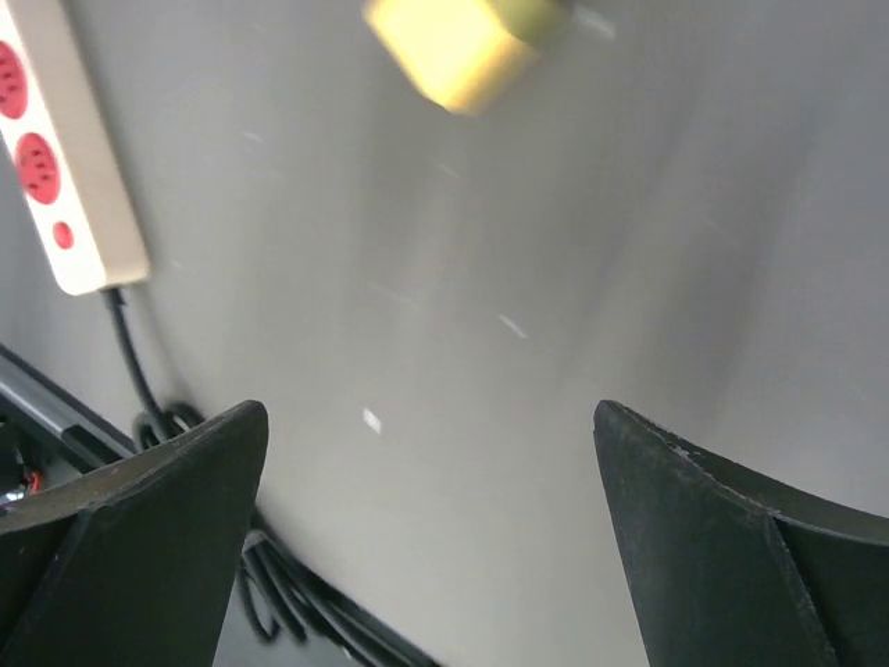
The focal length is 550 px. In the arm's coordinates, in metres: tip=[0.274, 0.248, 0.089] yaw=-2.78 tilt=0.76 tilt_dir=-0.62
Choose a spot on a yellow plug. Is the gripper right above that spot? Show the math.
Yellow plug: at (461, 49)
Going straight down, the gripper lands at: (523, 346)
Offset right in the image ~ -0.015 m
Offset up in the image ~ 0.102 m
Image right, in the arm's axes = (cos(yaw), sin(yaw)) = (cos(-2.78), sin(-2.78)) = (-0.935, -0.354)
Image up, in the arm's axes = (-sin(yaw), cos(yaw)) = (0.354, -0.935)
Move = offset right * image right + offset up * image up = -0.015 * (-0.935, -0.354) + 0.102 * (0.354, -0.935) = (0.050, -0.090) m
New position = tip + move = (0.274, 0.248) + (0.050, -0.090) = (0.324, 0.158) m
Distance to move = sqrt(0.050**2 + (-0.090)**2) = 0.103 m
Lined up (within 0.02 m)? 0.103 >= 0.02, so no
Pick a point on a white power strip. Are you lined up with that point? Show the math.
White power strip: at (50, 121)
Going straight down, the gripper lands at: (523, 346)
Offset right in the image ~ -0.245 m
Offset up in the image ~ 0.090 m
Image right, in the arm's axes = (cos(yaw), sin(yaw)) = (cos(-2.78), sin(-2.78)) = (-0.935, -0.354)
Image up, in the arm's axes = (-sin(yaw), cos(yaw)) = (0.354, -0.935)
Move = offset right * image right + offset up * image up = -0.245 * (-0.935, -0.354) + 0.090 * (0.354, -0.935) = (0.261, 0.003) m
New position = tip + move = (0.274, 0.248) + (0.261, 0.003) = (0.535, 0.251) m
Distance to move = sqrt(0.261**2 + 0.003**2) = 0.261 m
Lined up (within 0.02 m)? 0.261 >= 0.02, so no
